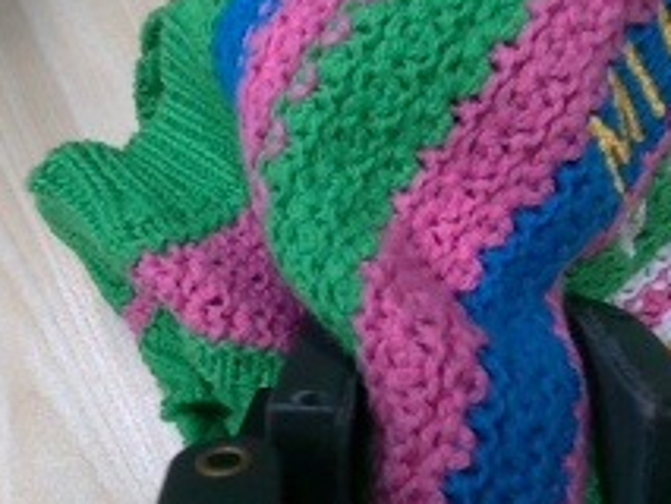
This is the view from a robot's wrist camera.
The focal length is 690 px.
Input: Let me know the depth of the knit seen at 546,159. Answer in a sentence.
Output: Its depth is about 75 millimetres.
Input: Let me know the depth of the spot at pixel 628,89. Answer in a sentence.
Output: Its depth is about 77 millimetres.
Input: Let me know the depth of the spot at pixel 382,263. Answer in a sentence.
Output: Its depth is about 75 millimetres.
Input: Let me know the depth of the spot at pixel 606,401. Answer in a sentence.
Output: Its depth is about 72 millimetres.
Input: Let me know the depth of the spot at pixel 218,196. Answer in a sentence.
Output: Its depth is about 102 millimetres.
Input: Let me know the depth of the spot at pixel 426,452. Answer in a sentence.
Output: Its depth is about 68 millimetres.
